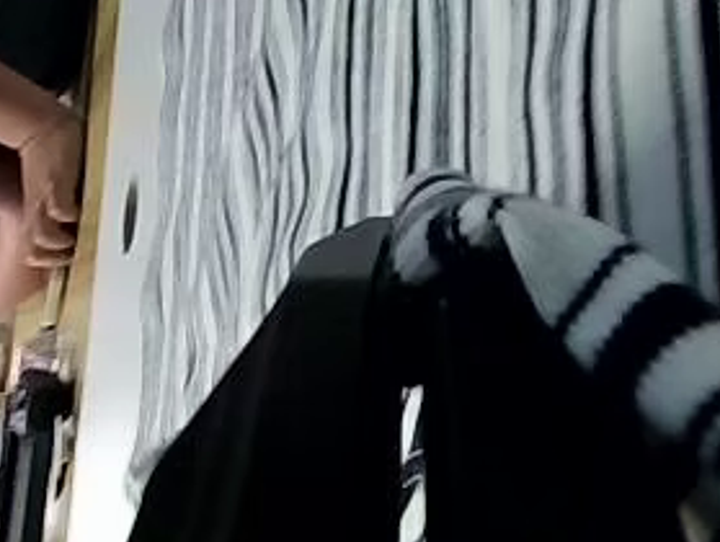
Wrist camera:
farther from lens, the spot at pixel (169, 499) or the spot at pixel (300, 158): The spot at pixel (300, 158).
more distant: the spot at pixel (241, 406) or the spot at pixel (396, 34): The spot at pixel (396, 34).
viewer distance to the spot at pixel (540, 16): 11cm.
